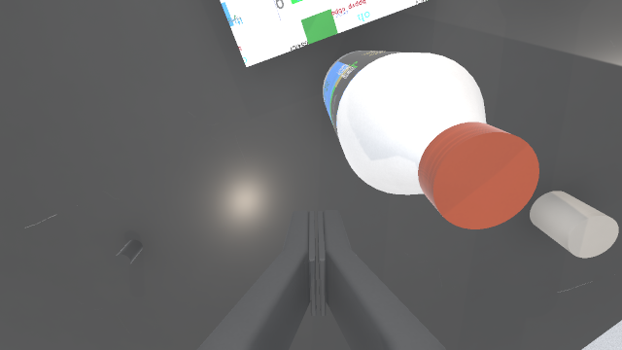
In camera coordinates, the spot at pixel column 409, row 204 has a depth of 33.6 centimetres.
Depth-wise, of the cylinder located at column 573, row 224 and the bottle located at column 409, row 118, the nearer is the bottle.
The difference in camera distance, the spot at pixel column 4, row 232 minus the spot at pixel column 206, row 68, is 5.5 centimetres.
Seen from the camera, of the spot at pixel column 350, row 114 and the spot at pixel column 90, row 194 the further one is the spot at pixel column 90, row 194.
A string stretched from the cylinder located at column 573, row 224 to the bottle located at column 409, row 118 would measure 27.5 centimetres.
The estimated depth of the spot at pixel column 85, row 146 from the camera is 30.5 centimetres.
The spot at pixel column 99, row 95 appears at a camera distance of 28.9 centimetres.
